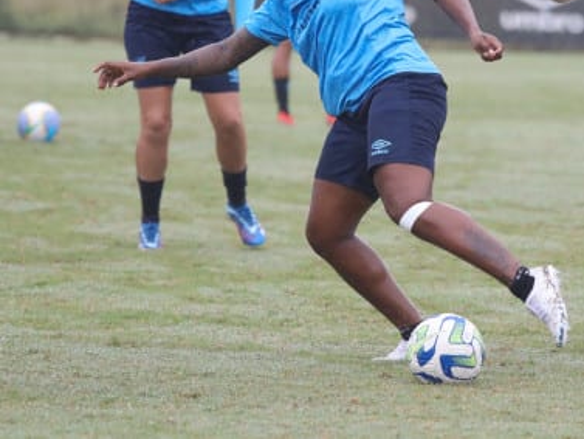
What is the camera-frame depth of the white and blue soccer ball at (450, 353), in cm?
1058.6
